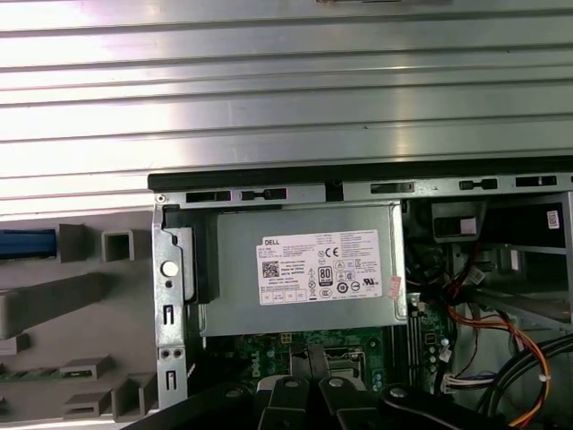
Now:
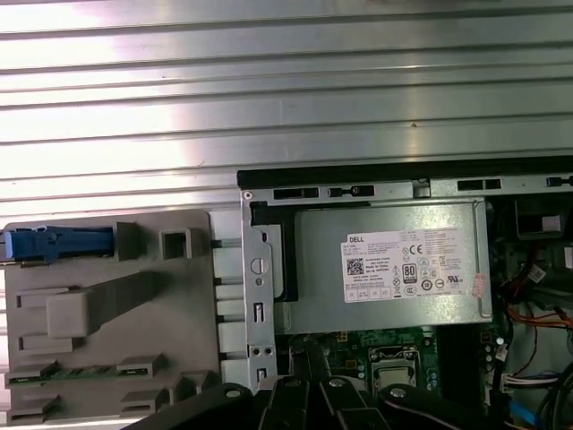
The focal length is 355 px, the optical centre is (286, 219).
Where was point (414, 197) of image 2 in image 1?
[326, 200]
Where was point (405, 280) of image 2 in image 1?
[320, 283]
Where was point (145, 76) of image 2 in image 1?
[95, 77]
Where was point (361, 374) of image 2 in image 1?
hidden
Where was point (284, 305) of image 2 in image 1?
[199, 307]
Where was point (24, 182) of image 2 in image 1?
out of view
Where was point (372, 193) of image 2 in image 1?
[284, 197]
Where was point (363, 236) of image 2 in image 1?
[278, 239]
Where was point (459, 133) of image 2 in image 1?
[409, 136]
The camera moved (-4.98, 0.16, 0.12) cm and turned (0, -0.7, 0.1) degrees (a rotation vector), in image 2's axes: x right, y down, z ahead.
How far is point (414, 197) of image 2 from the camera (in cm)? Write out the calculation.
Same point in image 1: (326, 200)
Lens distortion: small
Without the rotation = (326, 200) rotated by (0, 0.7, -0.1) degrees = (330, 200)
Parallax in x = 330 - 414 = -84 px
Pixels from centre = 330 - 286 = 44 px
Depth = (focal length * move right - pixels from centre * move ahead) / parallax = (355 * (-4.98) - 44 * 0.12) / (-84) = (-1767.9 - 5.28) / (-84) = -1773.18 / (-84) = 21.1 cm
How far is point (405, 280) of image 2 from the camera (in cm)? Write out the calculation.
Same point in image 1: (320, 283)
Lens distortion: small
Without the rotation = (320, 283) rotated by (0, 0.7, -0.1) degrees = (324, 283)
Parallax in x = 324 - 405 = -81 px
Pixels from centre = 324 - 286 = 38 px
Depth = (focal length * move right - pixels from centre * move ahead) / parallax = (355 * (-4.98) - 38 * 0.12) / (-81) = (-1767.9 - 4.56) / (-81) = -1772.46 / (-81) = 21.9 cm
